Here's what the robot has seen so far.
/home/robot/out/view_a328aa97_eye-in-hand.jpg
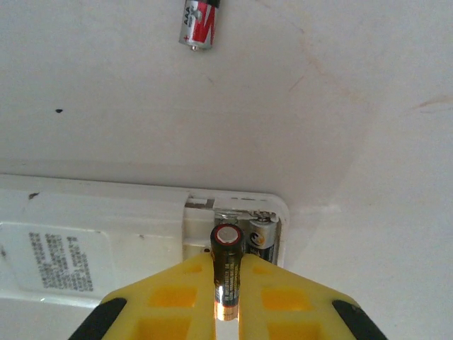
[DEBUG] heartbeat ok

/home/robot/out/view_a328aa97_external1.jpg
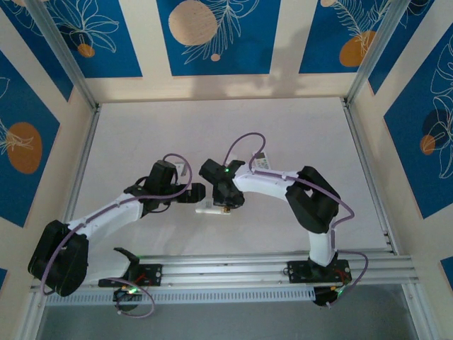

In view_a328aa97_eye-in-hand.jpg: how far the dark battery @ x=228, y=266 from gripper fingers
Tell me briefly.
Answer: That's about 1.2 cm.
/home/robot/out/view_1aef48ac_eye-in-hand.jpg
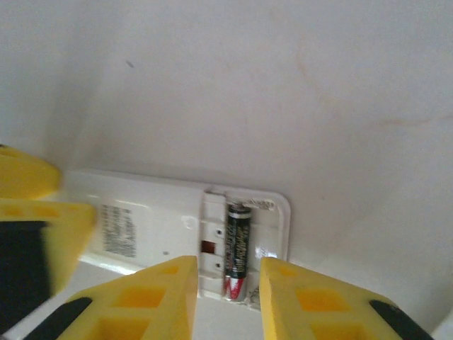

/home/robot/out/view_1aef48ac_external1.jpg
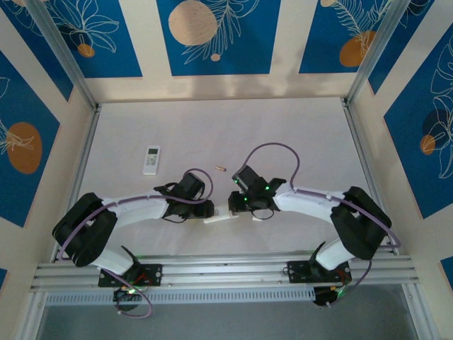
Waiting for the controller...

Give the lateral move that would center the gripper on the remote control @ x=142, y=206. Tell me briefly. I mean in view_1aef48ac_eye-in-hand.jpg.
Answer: It comes to 4.1 cm to the left.
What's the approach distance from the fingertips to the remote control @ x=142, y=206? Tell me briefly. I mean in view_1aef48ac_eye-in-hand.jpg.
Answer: 4.1 cm more.
